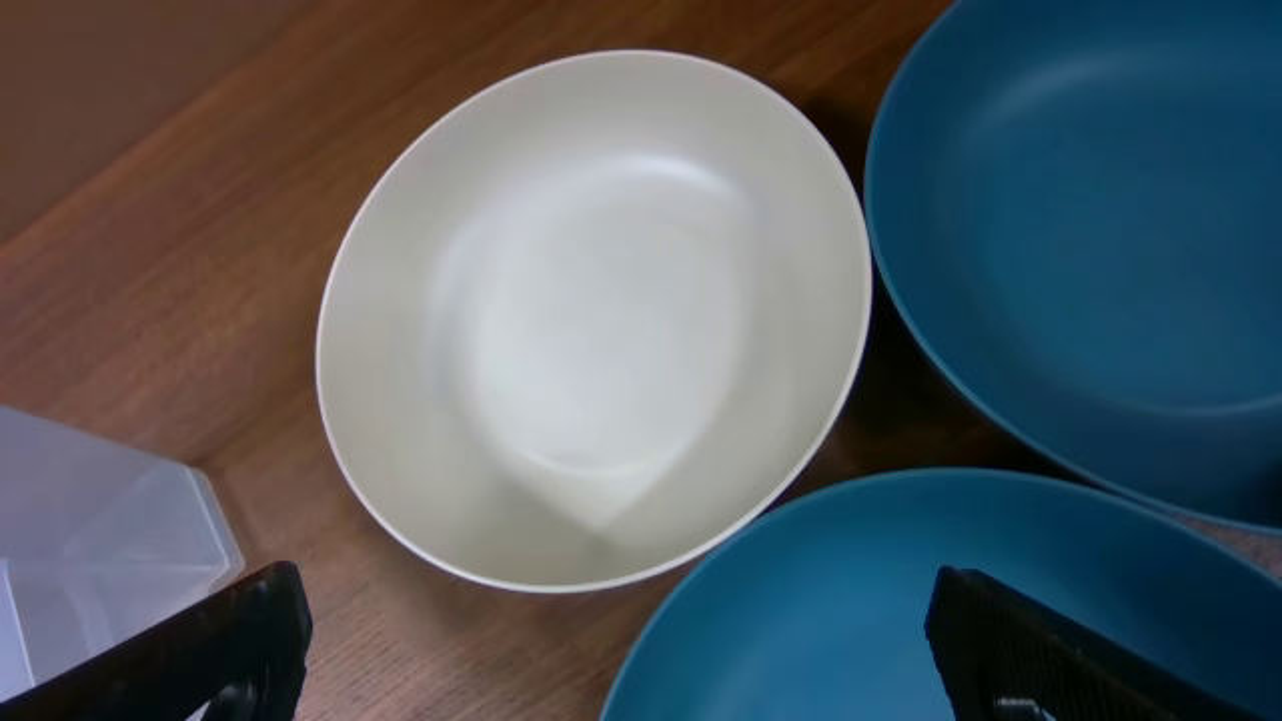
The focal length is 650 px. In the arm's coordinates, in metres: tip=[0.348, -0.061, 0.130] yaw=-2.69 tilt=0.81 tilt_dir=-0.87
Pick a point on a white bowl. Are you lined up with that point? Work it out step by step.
White bowl: pixel (591, 319)
Where the gripper would land if it went straight down: (723, 596)
Offset right in the picture ≈ -0.056 m
Offset up in the picture ≈ 0.109 m
Picture right, in the arm's axes = (cos(yaw), sin(yaw)) = (cos(-2.69), sin(-2.69)) = (-0.900, -0.436)
Picture up, in the arm's axes = (-sin(yaw), cos(yaw)) = (0.436, -0.900)
Move = offset right * picture right + offset up * picture up = -0.056 * (-0.900, -0.436) + 0.109 * (0.436, -0.900) = (0.098, -0.074) m
New position = tip + move = (0.348, -0.061) + (0.098, -0.074) = (0.446, -0.135) m
Distance to move = sqrt(0.098^2 + (-0.074)^2) = 0.123 m
Lined up (within 0.02 m)? 0.123 >= 0.02, so no
